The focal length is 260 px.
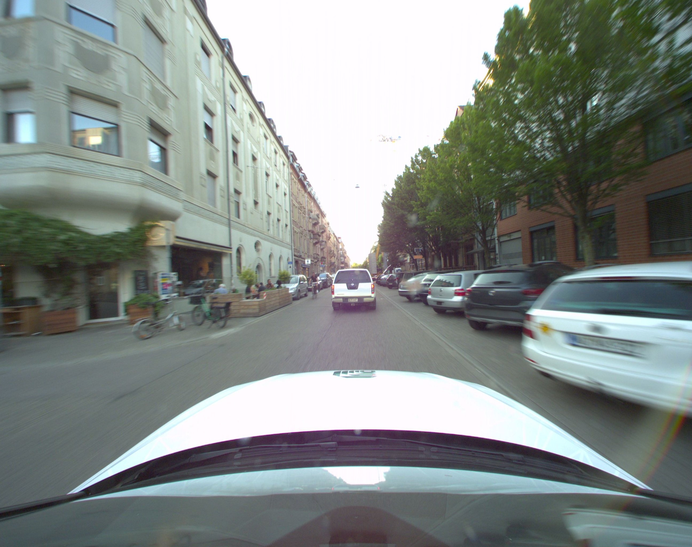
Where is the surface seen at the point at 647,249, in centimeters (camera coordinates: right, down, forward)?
(1244, -93, 1085)

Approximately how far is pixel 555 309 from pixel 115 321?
12417mm

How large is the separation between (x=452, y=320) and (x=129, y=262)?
11.2 meters

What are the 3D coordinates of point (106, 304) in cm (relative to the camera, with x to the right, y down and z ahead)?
(-1031, 135, 1094)

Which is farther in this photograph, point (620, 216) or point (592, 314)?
point (620, 216)

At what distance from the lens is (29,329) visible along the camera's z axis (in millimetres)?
7988

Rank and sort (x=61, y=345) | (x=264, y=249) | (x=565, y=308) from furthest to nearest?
(x=264, y=249) → (x=61, y=345) → (x=565, y=308)

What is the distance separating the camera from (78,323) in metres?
7.99

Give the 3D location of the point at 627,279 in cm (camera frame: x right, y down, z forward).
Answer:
(286, 8, 268)

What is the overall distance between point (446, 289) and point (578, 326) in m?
5.58

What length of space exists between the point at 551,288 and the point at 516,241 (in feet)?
65.5

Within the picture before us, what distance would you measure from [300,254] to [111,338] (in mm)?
26959

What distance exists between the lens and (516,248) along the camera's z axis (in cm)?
2004

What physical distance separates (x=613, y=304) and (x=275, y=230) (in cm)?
2530

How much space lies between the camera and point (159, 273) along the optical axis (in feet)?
32.3

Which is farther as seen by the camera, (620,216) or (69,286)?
(620,216)

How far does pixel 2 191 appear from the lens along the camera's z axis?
7405mm

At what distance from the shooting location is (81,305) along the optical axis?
28.0ft

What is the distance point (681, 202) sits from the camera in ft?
31.8

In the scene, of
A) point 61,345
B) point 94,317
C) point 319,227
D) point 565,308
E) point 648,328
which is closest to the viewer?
point 648,328

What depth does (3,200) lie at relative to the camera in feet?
24.9

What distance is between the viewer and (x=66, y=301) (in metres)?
8.30

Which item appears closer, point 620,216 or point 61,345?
point 61,345
